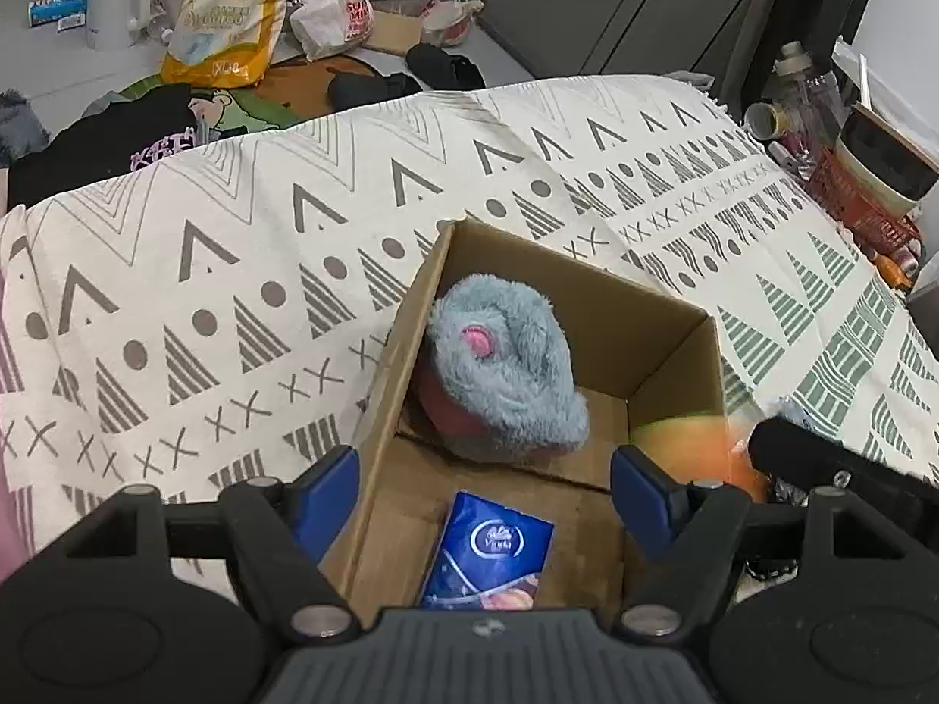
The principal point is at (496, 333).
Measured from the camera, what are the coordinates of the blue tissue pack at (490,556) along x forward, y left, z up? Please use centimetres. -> (22.6, -0.2, -10.0)
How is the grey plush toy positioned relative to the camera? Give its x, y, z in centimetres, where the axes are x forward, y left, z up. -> (25.1, -0.5, -3.3)
